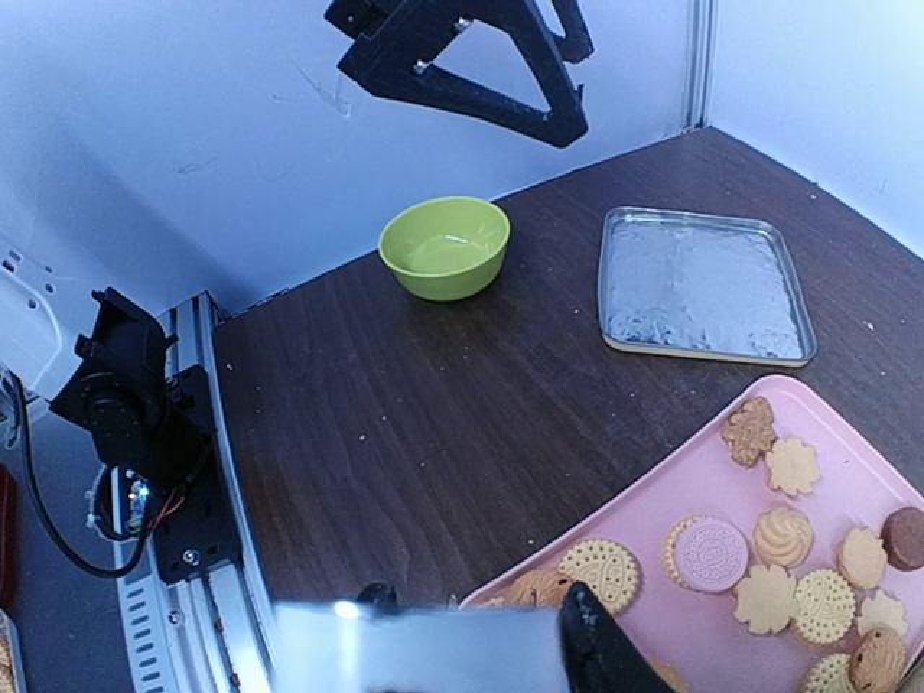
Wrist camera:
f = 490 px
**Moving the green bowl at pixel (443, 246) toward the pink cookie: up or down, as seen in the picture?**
Down.

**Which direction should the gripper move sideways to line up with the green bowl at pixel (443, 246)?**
Left.

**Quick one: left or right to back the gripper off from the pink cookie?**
Left.

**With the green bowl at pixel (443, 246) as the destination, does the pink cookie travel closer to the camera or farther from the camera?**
Farther.

